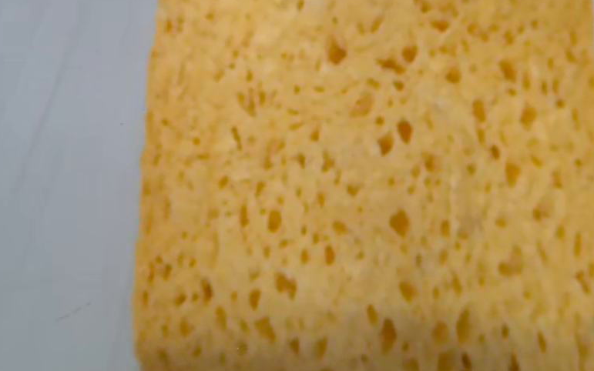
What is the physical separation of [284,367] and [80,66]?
0.125m

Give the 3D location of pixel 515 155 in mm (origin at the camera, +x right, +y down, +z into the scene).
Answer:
(30, -4, 67)

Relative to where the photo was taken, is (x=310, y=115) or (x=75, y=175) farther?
(x=75, y=175)

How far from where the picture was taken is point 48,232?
0.140 m

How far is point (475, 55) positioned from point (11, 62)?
0.145 metres

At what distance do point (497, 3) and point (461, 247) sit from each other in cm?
3.2

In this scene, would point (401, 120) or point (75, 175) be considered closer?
point (401, 120)

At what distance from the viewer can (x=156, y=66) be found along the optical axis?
0.252 feet

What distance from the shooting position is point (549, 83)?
0.067 m

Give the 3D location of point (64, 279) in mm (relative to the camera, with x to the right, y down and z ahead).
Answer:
(-53, 19, 135)

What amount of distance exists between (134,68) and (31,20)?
1.47 inches

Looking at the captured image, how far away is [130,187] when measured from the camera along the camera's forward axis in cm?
14.6

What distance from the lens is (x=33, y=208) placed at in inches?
5.65

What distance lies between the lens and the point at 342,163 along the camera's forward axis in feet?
0.225

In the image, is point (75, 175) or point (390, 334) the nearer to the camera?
point (390, 334)

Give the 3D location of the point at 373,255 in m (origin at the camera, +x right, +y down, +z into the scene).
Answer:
(0.010, 0.008, 0.068)

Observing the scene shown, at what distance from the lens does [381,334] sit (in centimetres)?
6.9

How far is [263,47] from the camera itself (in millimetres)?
71

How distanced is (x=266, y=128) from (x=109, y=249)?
81mm

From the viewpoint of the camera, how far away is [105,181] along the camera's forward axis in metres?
0.146
